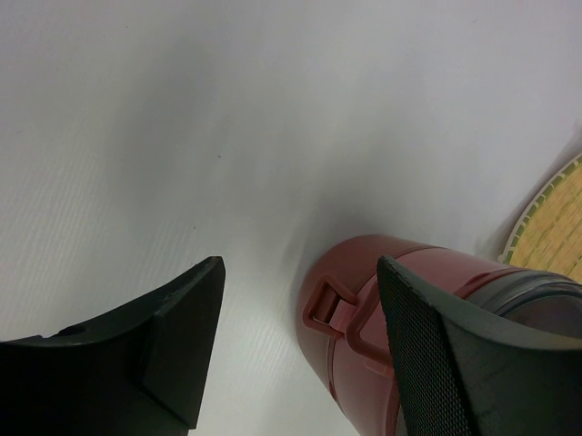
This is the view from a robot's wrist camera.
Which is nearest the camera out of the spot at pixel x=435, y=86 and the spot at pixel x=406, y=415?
The spot at pixel x=406, y=415.

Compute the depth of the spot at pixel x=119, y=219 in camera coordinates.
Around 268 millimeters.

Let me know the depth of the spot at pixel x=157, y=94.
Around 268 millimeters.

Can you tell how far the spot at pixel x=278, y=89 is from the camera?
Around 298 millimeters.

